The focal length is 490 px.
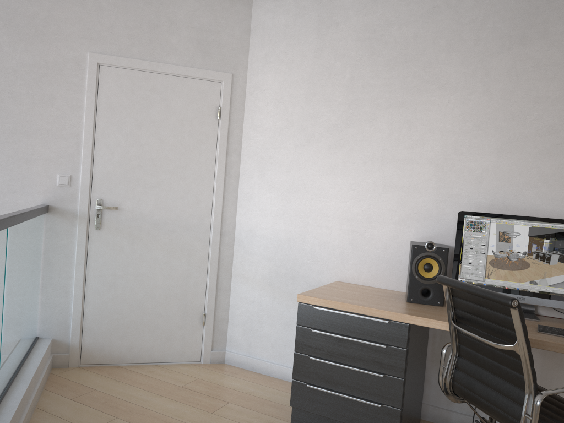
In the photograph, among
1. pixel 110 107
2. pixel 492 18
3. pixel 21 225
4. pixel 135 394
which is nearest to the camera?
pixel 21 225

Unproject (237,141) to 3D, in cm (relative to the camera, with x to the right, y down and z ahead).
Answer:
(-33, -51, 358)

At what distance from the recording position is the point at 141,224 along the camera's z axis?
342 centimetres

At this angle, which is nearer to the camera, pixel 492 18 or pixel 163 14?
pixel 492 18

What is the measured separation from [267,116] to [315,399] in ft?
6.29

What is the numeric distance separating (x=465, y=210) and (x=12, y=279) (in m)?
2.49

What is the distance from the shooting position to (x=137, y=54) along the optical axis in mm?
3345

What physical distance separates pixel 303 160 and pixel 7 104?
1.95 metres

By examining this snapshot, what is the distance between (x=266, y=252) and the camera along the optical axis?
3494 mm

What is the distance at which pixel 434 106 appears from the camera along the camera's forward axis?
2951 millimetres

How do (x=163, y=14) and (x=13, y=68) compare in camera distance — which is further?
(x=163, y=14)

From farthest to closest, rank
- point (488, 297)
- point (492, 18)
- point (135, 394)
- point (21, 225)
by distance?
1. point (135, 394)
2. point (492, 18)
3. point (21, 225)
4. point (488, 297)

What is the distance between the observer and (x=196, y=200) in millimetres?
3522

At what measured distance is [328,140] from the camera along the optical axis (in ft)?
10.7

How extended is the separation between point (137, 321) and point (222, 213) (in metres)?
0.97

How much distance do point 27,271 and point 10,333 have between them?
423 millimetres

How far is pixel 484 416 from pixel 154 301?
2.24 meters

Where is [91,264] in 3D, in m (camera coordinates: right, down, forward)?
(-1.30, 0.36, 3.34)

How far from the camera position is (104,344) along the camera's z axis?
3396 millimetres

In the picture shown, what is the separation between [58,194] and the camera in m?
3.25

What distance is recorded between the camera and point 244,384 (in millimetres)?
3279

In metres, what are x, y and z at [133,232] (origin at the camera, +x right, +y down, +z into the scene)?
(-1.04, 0.15, 3.41)

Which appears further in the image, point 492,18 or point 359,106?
point 359,106
